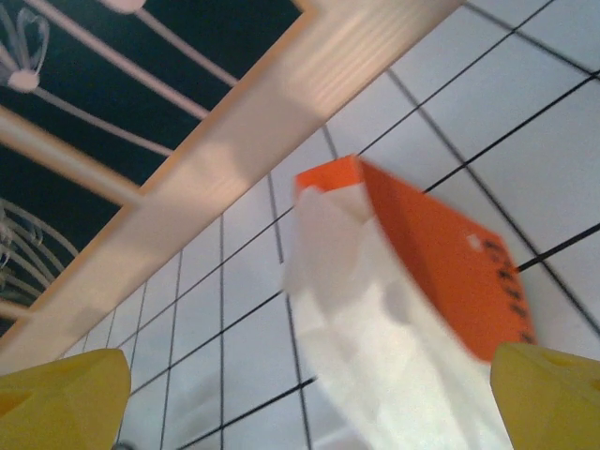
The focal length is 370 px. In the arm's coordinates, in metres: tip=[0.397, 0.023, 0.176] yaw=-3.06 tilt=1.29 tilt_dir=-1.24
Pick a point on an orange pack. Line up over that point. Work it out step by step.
Orange pack: pixel (459, 262)
Spot straight below the gripper: (466, 433)
Error right in the image ≈ 0.021 m
Error up in the image ≈ 0.072 m
Image right, in the arm's axes = (cos(yaw), sin(yaw)) = (cos(-3.06), sin(-3.06)) = (-0.997, -0.082)
Image up, in the arm's axes = (-sin(yaw), cos(yaw)) = (0.082, -0.997)
Move = error right × image right + error up × image up = 0.021 × (-0.997, -0.082) + 0.072 × (0.082, -0.997) = (-0.015, -0.074) m
New position = tip + move = (0.397, 0.023) + (-0.015, -0.074) = (0.382, -0.051) m
Distance to move = √((-0.015)² + (-0.074)²) = 0.076 m
Lined up already (within 0.02 m)? 0.076 ≥ 0.02, so no
